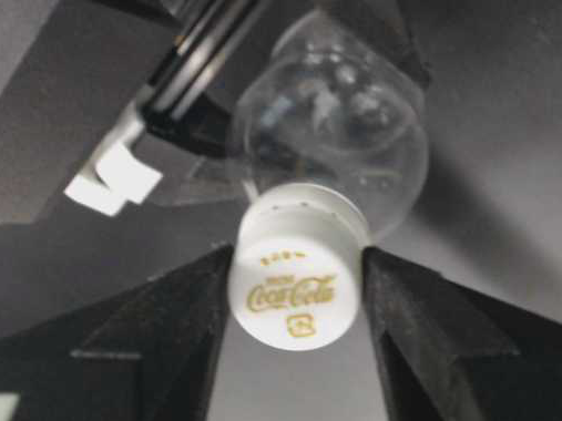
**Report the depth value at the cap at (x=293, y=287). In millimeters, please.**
Around 168 millimeters.

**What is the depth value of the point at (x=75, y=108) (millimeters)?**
Around 151 millimeters.

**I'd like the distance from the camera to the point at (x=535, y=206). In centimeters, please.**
Around 36.0 centimeters.

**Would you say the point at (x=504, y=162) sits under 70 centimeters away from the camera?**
Yes.

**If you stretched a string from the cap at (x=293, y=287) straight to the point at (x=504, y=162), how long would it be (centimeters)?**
Around 21.8 centimeters.

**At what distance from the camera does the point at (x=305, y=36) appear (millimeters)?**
Around 308 millimeters.

